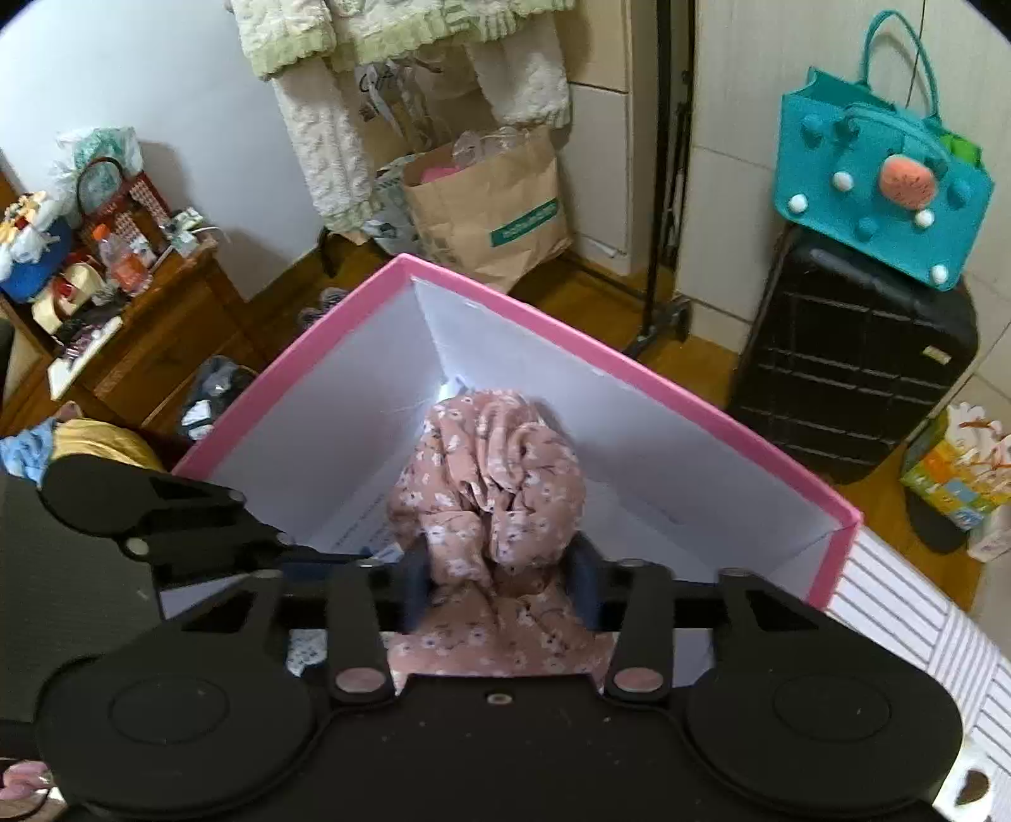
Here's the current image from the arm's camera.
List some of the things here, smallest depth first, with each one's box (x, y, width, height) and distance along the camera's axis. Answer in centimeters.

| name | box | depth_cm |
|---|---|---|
| pink and white box | [176, 255, 685, 353] | 20.3 |
| black suitcase | [728, 228, 250, 255] | 54.5 |
| orange plastic bottle | [92, 224, 59, 72] | 63.8 |
| wooden cabinet | [0, 240, 269, 215] | 76.7 |
| brown paper bag | [404, 127, 166, 165] | 84.3 |

